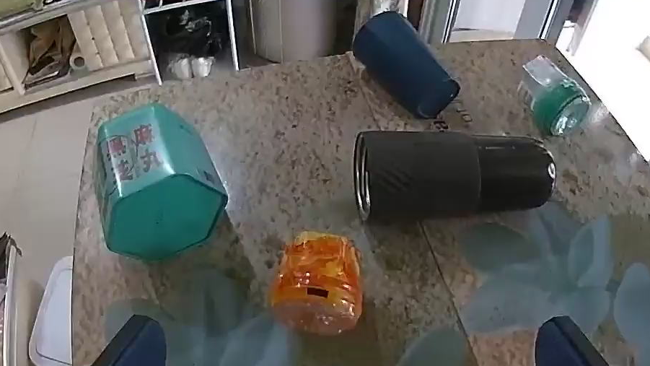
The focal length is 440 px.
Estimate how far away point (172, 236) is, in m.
0.302
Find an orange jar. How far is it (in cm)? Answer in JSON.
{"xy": [317, 284], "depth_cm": 25.4}
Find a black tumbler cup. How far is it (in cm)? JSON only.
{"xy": [449, 175], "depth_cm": 30.9}
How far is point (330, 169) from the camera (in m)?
0.382
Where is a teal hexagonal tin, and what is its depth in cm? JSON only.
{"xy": [157, 183], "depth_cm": 25.6}
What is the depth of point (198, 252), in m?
0.326
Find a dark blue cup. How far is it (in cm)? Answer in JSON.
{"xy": [405, 63], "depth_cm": 39.7}
